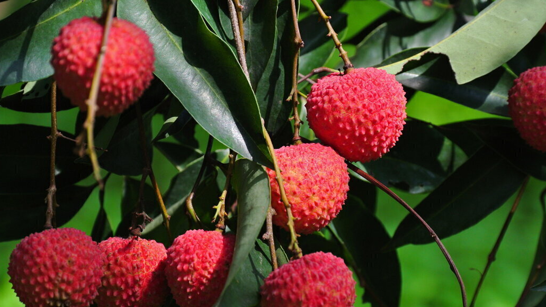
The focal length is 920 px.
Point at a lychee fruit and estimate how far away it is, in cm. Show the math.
Pixel: (115, 69)
Edges: (51, 50), (151, 75)
Size in pixels = √((151 - 51)² + (75 - 50)²) = 103 px
Real size ≈ 3.3 cm
Distance from the camera = focal length · real size / size in pixels = 920 · 3.3 / 103 = 29.5 cm
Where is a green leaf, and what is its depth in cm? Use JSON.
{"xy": [245, 243], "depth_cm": 33.5}
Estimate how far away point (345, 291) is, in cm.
34.1
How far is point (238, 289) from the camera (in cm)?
33.7
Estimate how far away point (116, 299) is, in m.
0.380
